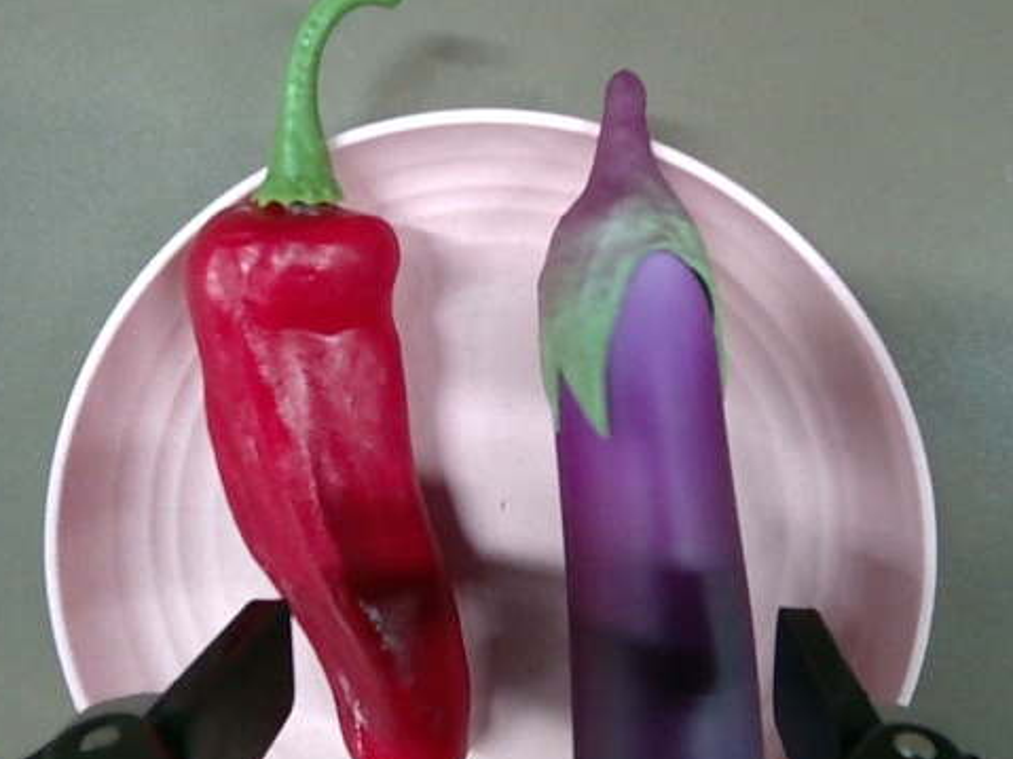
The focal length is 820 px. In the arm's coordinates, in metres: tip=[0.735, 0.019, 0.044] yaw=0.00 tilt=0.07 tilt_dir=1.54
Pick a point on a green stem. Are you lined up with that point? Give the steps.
Green stem: at (301, 134)
Going straight down, the gripper lands at: (545, 588)
Error right in the picture ≈ -0.046 m
Error up in the picture ≈ 0.105 m
Picture right, in the arm's axes = (cos(yaw), sin(yaw)) = (cos(0.00), sin(0.00)) = (1.000, 0.000)
Picture up, in the arm's axes = (-sin(yaw), cos(yaw)) = (0.000, 1.000)
Move = error right * picture right + error up * picture up = -0.046 * (1.000, 0.000) + 0.105 * (0.000, 1.000) = (-0.046, 0.105) m
Target = tip + move = (0.735, 0.019) + (-0.046, 0.105) = (0.689, 0.124) m
Distance to move = sqrt((-0.046)^2 + 0.105^2) = 0.115 m
Lined up (within 0.02 m)? 0.115 >= 0.02, so no
